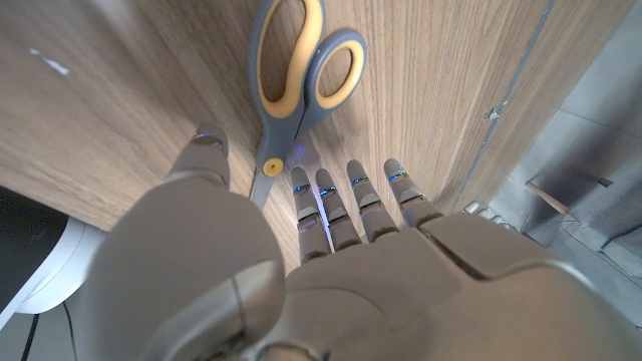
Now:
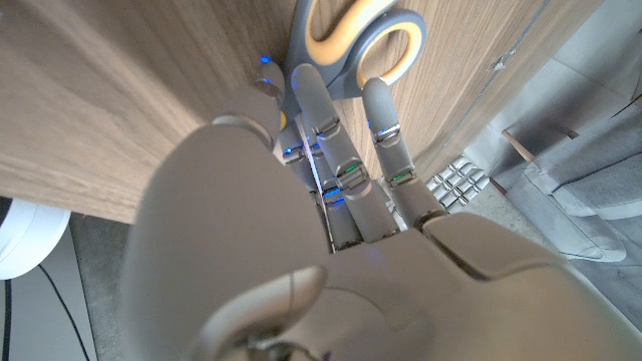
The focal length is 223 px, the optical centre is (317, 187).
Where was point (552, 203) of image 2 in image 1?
[605, 261]
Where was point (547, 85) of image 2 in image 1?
[562, 135]
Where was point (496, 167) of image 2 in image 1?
[528, 221]
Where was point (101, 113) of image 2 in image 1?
[123, 141]
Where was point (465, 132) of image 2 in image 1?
[482, 183]
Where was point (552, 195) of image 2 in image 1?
[602, 251]
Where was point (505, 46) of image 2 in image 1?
[493, 97]
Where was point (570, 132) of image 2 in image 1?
[601, 180]
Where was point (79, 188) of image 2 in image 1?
[99, 203]
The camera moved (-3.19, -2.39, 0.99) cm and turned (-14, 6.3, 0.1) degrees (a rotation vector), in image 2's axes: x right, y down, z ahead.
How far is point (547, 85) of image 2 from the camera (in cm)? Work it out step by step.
Match in image 1: (562, 135)
Lens distortion: small, but non-square pixels can throw off triangulation
Depth ≈ 55.8 cm
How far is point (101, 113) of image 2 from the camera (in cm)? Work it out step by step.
Match in image 1: (123, 141)
Lens distortion: small
Without the rotation = (123, 141) rotated by (14, -6.3, -0.1) degrees = (53, 71)
Disparity in x = 53 − 101 = -48 px
Pixels from centre = 53 − 317 = -264 px
Depth = (focal length × move right − pixels from centre × move ahead) / disparity = (223 × (-3.19) − (-264) × 0.99) / (-48) = (-711.37 − (-261.36)) / (-48) = -450.01 / (-48) = 9.4 cm
